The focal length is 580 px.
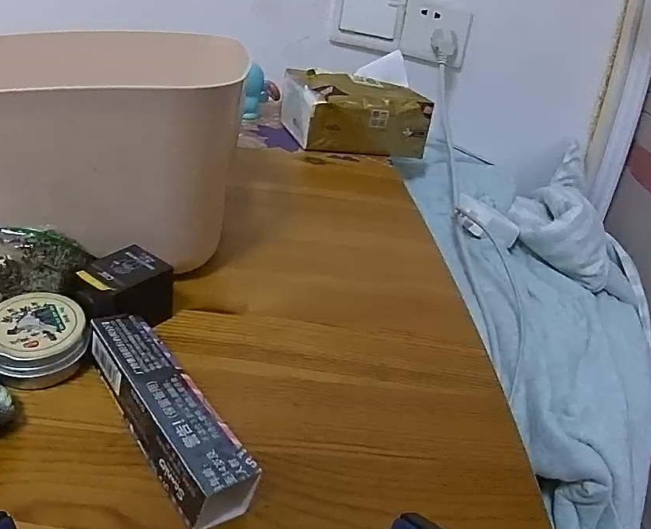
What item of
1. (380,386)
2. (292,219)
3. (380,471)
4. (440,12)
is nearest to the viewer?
(380,471)

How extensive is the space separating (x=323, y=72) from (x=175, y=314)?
0.36m

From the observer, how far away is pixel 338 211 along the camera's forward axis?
0.46 metres

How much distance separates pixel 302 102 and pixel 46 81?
0.808 feet

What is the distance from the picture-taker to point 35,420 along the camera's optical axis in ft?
0.73

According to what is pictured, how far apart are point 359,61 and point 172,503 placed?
633mm

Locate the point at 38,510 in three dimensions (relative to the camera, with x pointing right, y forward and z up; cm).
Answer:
(-10.7, 18.6, -9.1)

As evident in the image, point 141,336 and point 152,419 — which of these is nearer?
point 152,419

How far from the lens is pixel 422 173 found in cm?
65.3

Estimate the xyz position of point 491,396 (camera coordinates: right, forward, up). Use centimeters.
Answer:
(9.1, 30.2, -6.7)

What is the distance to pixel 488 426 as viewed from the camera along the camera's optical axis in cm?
28.1

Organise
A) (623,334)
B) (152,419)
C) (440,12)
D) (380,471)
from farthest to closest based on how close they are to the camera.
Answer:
1. (440,12)
2. (623,334)
3. (380,471)
4. (152,419)

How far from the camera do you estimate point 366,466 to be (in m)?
0.24

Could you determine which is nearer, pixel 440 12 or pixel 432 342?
pixel 432 342

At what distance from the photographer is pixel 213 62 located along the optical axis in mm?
440

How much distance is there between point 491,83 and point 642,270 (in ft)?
1.02

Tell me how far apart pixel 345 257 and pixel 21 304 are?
21.5 cm

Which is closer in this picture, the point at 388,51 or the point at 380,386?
the point at 380,386

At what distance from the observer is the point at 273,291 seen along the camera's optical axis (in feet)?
1.13

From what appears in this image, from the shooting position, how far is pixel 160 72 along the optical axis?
0.45 metres

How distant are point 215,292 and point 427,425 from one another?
14.3cm

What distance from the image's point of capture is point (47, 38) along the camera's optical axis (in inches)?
16.47

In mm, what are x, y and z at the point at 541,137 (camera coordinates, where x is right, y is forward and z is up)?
(311, 787, 191)
